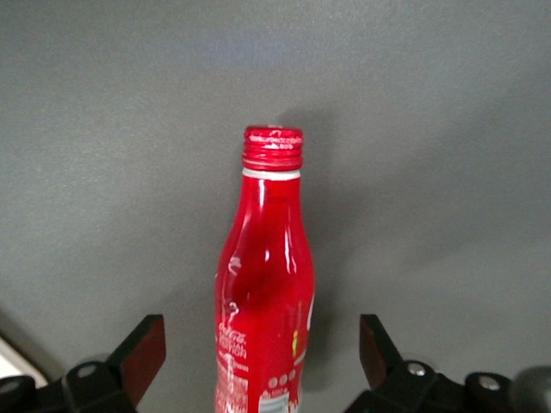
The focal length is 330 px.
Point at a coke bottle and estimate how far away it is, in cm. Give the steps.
Position in the image: (263, 292)
Endpoints: (218, 269), (313, 270)
Apparent span = sqrt((313 - 218)^2 + (270 - 269)^2) = 95 px
Actual span: about 4.5 cm
Distance from the camera = focal length * actual span / apparent span = 330 * 4.5 / 95 = 15.6 cm
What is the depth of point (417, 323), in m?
0.205
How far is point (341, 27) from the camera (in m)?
0.160
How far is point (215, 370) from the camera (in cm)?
21.7
